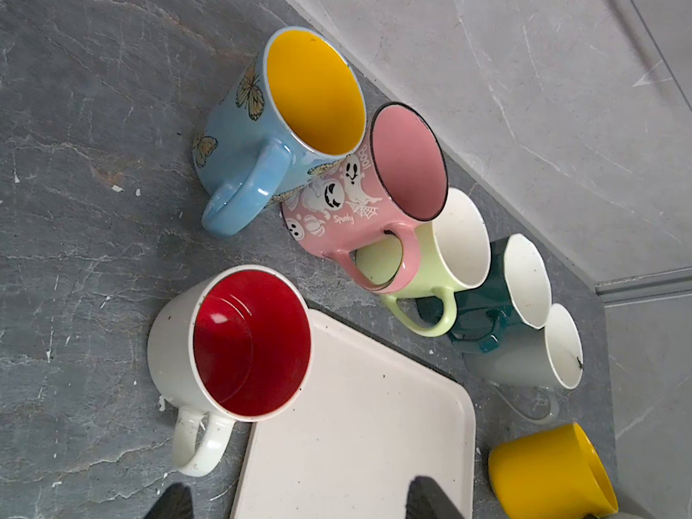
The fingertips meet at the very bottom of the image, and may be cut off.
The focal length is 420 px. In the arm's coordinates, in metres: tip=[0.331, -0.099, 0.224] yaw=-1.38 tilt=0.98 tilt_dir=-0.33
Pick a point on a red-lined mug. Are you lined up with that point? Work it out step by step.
Red-lined mug: pixel (384, 190)
Going straight down, the gripper lands at: (94, 457)
Gap right in the picture ≈ 0.135 m
Gap up in the picture ≈ 0.160 m
Picture right, in the arm's axes = (cos(yaw), sin(yaw)) = (cos(-1.38), sin(-1.38)) = (0.190, -0.982)
Picture up, in the arm's axes = (-sin(yaw), cos(yaw)) = (0.982, 0.190)
Move = gap right × picture right + gap up × picture up = 0.135 × (0.190, -0.982) + 0.160 × (0.982, 0.190) = (0.183, -0.102) m
Target = tip + move = (0.331, -0.099) + (0.183, -0.102) = (0.514, -0.201) m
Distance to move = √(0.183² + (-0.102)²) = 0.210 m
Lined up (within 0.02 m)? 0.210 ≥ 0.02, so no
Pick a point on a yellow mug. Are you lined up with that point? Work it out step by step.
Yellow mug: pixel (550, 482)
Going straight down, the gripper lands at: (94, 457)
Gap right in the picture ≈ 0.402 m
Gap up in the picture ≈ -0.032 m
Picture right, in the arm's axes = (cos(yaw), sin(yaw)) = (cos(-1.38), sin(-1.38)) = (0.190, -0.982)
Picture up, in the arm's axes = (-sin(yaw), cos(yaw)) = (0.982, 0.190)
Move = gap right × picture right + gap up × picture up = 0.402 × (0.190, -0.982) + (-0.032) × (0.982, 0.190) = (0.045, -0.401) m
Target = tip + move = (0.331, -0.099) + (0.045, -0.401) = (0.376, -0.500) m
Distance to move = √(0.045² + (-0.401)²) = 0.404 m
Lined up (within 0.02 m)? 0.404 ≥ 0.02, so no
